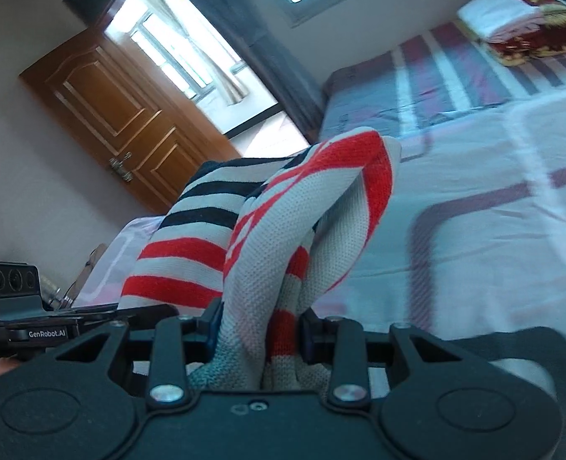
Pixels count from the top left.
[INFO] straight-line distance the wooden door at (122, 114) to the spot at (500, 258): 7 ft
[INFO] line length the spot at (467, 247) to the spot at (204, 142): 8 ft
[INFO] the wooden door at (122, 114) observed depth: 6 ft
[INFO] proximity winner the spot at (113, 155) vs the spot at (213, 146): the spot at (113, 155)
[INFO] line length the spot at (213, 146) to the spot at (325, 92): 3 ft
